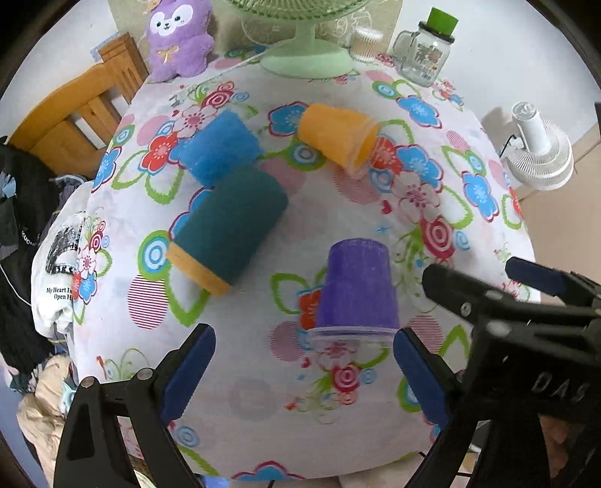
I'd like to know which is nearer the camera: pixel (x=136, y=128) or pixel (x=386, y=383).
pixel (x=386, y=383)
What distance separates pixel (x=364, y=347) from the camera, in mm? No need to be exact. Spell it out.
two hundred six millimetres
Estimate the camera's range to pixel (x=146, y=381). I need it in mm. No need to be exact. Spell it out.
sixty-three millimetres
Let me know the depth of pixel (x=409, y=315). I need it in mm. No need to be exact. Spell it out.
two hundred fifteen millimetres
Is pixel (x=147, y=340) in front of pixel (x=159, y=210), as seen from the camera? Write 1 for yes and 0 for no.
1
Work out how far pixel (x=159, y=210) is from pixel (x=147, y=340). I need it in mm. No need to be exact. Spell it out.
one hundred forty-eight millimetres
how far away is pixel (x=409, y=315) from pixel (x=364, y=347)
I need it in mm. No need to be exact. Spell it out.
fifty-eight millimetres
